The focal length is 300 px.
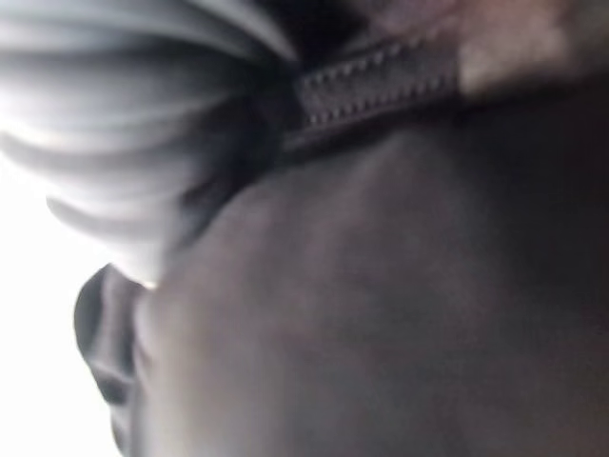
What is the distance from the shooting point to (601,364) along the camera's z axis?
7.7 cm

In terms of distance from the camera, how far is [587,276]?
0.086 m

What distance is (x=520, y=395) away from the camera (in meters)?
0.082

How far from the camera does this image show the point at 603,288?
0.083 metres

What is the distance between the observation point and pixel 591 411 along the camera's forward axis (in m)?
0.074
